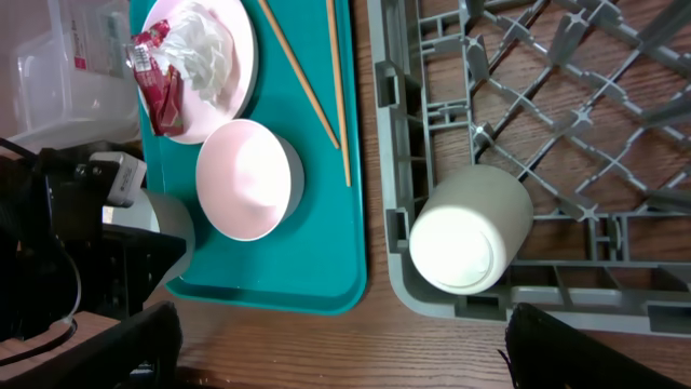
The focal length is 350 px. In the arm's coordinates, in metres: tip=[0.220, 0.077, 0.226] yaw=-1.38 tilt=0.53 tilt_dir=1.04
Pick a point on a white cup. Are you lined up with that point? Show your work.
White cup: at (469, 243)
Where the gripper would land: (427, 236)
Gap right in the image ~ 0.023 m
Gap up in the image ~ -0.002 m
Image right, in the arm's axes = (cos(yaw), sin(yaw)) = (cos(-1.38), sin(-1.38)) = (0.190, -0.982)
Image up, in the arm's axes = (-sin(yaw), cos(yaw)) = (0.982, 0.190)
Move = gap right * image right + gap up * image up = 0.023 * (0.190, -0.982) + (-0.002) * (0.982, 0.190) = (0.002, -0.023) m
Goal = tip + move = (0.220, 0.077) + (0.002, -0.023) = (0.222, 0.054) m
Distance to move = sqrt(0.002**2 + (-0.023)**2) = 0.023 m
Lined up (within 0.02 m)? 0.023 >= 0.02, so no
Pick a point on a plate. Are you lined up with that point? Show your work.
Plate: at (221, 103)
Where the gripper would land: (427, 236)
Gap right in the image ~ -0.254 m
Gap up in the image ~ 0.110 m
Image right, in the arm's axes = (cos(yaw), sin(yaw)) = (cos(-1.38), sin(-1.38)) = (0.190, -0.982)
Image up, in the arm's axes = (-sin(yaw), cos(yaw)) = (0.982, 0.190)
Move = gap right * image right + gap up * image up = -0.254 * (0.190, -0.982) + 0.110 * (0.982, 0.190) = (0.060, 0.270) m
Goal = tip + move = (0.220, 0.077) + (0.060, 0.270) = (0.280, 0.347) m
Distance to move = sqrt(0.060**2 + 0.270**2) = 0.277 m
Lined up (within 0.02 m)? 0.277 >= 0.02, so no
